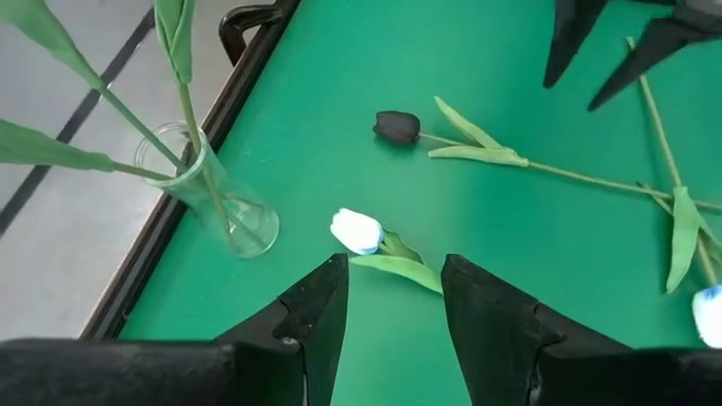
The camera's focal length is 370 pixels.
1. Which side of the image centre is crowded by the green leaf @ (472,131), left or right?
right
2. Reading this photo left to right like a line of text, which comes first, the green leaf or the white tulip @ (357,230)?
the white tulip
